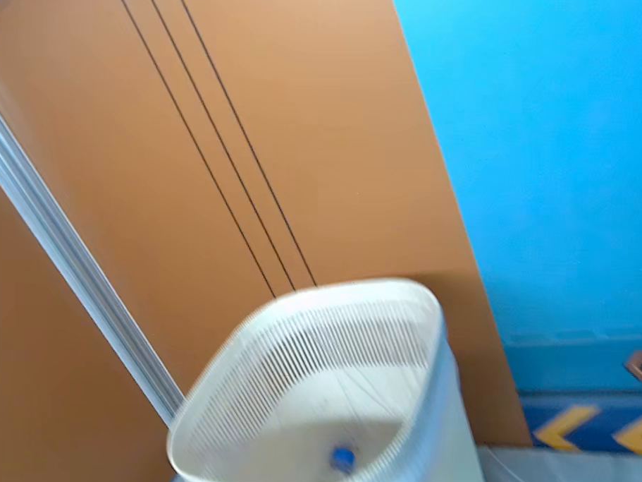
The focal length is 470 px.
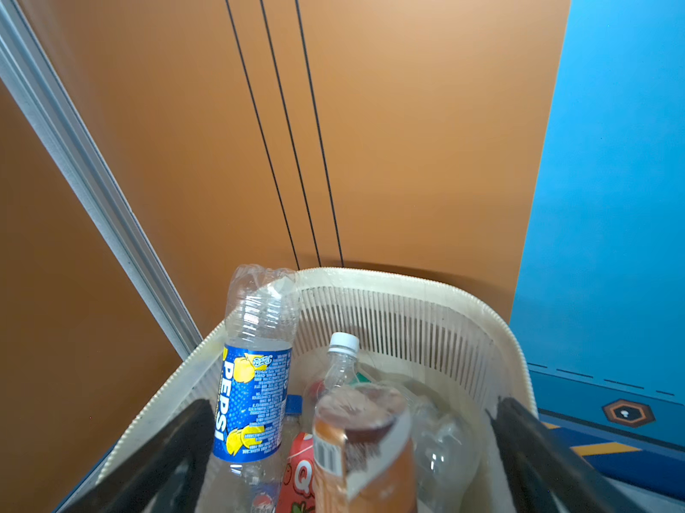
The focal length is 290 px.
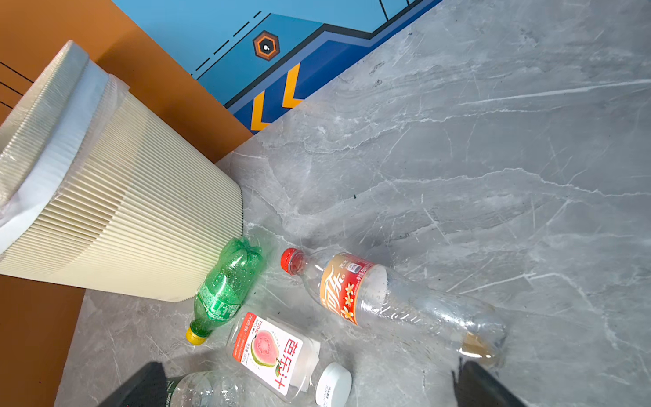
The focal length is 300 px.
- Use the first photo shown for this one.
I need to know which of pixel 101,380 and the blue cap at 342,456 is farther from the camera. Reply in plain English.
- That's pixel 101,380.
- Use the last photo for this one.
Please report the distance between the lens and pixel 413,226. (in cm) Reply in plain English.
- The depth is 35.0 cm.
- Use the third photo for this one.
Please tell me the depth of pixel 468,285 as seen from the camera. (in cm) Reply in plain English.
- That's 29.5 cm.
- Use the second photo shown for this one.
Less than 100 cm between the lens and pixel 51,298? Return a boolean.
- true
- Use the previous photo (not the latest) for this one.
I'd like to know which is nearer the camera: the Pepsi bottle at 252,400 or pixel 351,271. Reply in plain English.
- The Pepsi bottle at 252,400.
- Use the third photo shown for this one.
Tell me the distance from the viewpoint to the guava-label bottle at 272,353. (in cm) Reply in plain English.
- It's 32.1 cm away.
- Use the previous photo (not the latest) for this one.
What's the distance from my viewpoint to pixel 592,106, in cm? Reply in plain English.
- Roughly 20.1 cm from the viewpoint.
